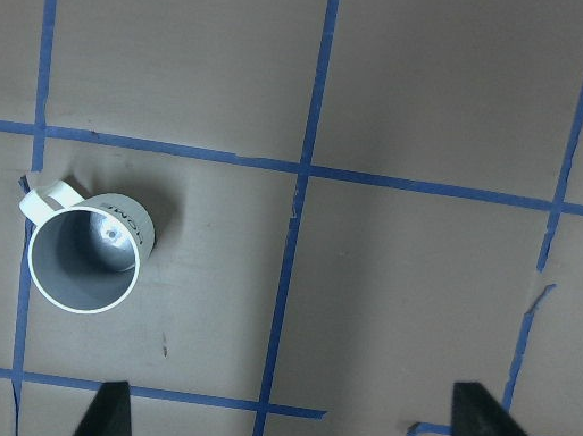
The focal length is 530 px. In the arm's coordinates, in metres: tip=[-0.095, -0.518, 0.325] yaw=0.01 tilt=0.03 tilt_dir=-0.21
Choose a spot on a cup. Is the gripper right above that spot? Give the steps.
Cup: at (90, 246)
Going straight down, the gripper lands at: (251, 225)
Error right in the image ≈ -0.151 m
Error up in the image ≈ -0.017 m
Image right, in the arm's axes = (cos(yaw), sin(yaw)) = (cos(0.01), sin(0.01)) = (1.000, 0.010)
Image up, in the arm's axes = (-sin(yaw), cos(yaw)) = (-0.010, 1.000)
Move = error right · image right + error up · image up = -0.151 · (1.000, 0.010) + (-0.017) · (-0.010, 1.000) = (-0.151, -0.019) m
Goal = tip + move = (-0.095, -0.518) + (-0.151, -0.019) = (-0.246, -0.537) m
Length of the move = √((-0.151)² + (-0.019)²) = 0.152 m
Lined up (within 0.02 m)? 0.152 ≥ 0.02, so no
